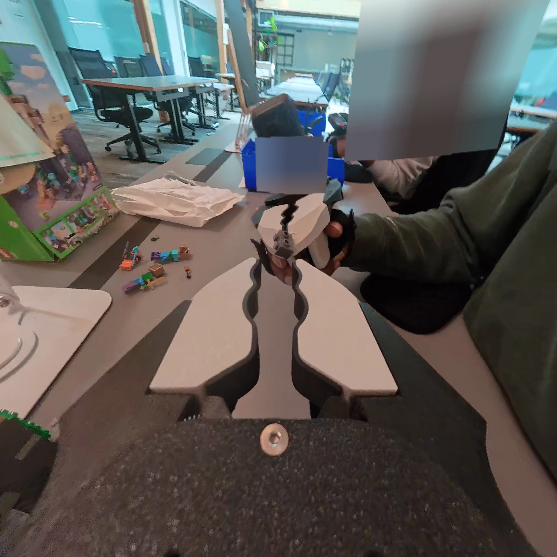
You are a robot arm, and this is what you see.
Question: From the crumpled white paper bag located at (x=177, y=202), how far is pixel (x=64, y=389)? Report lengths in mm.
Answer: 383 mm

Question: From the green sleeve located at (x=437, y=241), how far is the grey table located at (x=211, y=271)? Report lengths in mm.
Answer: 359 mm

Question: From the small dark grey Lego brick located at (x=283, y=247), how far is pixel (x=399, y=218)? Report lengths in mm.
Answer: 280 mm

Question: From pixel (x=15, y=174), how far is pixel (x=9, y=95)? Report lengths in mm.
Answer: 171 mm

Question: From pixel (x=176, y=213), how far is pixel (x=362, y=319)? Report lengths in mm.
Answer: 521 mm

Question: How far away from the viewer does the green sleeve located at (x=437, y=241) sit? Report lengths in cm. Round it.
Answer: 35 cm

